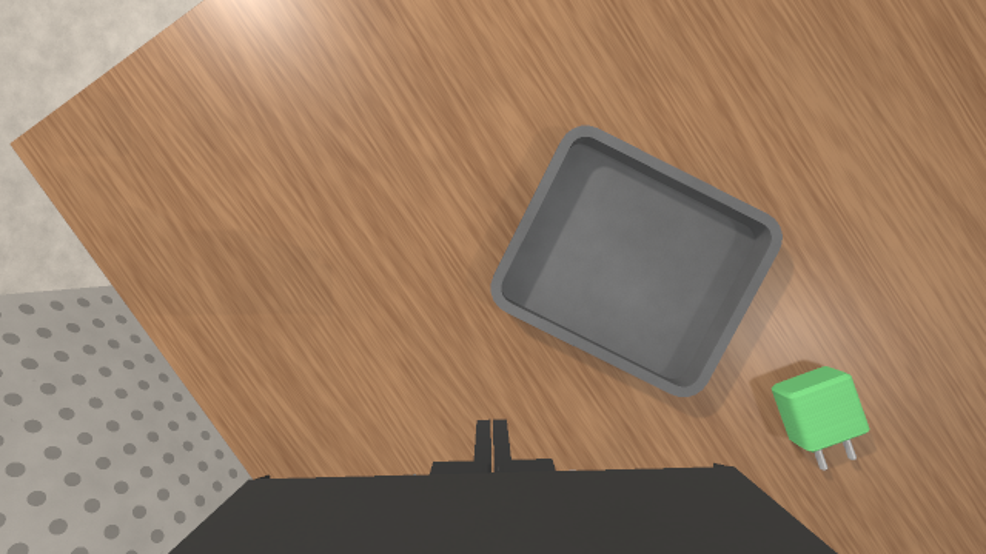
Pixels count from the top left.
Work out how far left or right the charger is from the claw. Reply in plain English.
Roughly 20.2 centimeters right for the charger.
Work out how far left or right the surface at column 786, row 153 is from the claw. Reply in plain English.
Roughly 19.0 centimeters right for the surface at column 786, row 153.
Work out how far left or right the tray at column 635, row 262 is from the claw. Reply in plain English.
Roughly 9.4 centimeters right for the tray.
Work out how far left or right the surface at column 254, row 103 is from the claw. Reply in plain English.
Roughly 15.2 centimeters left for the surface at column 254, row 103.
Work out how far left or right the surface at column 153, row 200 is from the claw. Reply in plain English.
Roughly 22.2 centimeters left for the surface at column 153, row 200.
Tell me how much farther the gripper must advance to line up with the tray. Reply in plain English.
Approximately 12.4 centimeters.
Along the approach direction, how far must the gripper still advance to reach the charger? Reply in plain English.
10.4 centimeters ahead.
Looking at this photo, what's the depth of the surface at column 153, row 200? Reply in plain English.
27.8 centimeters, roughly.
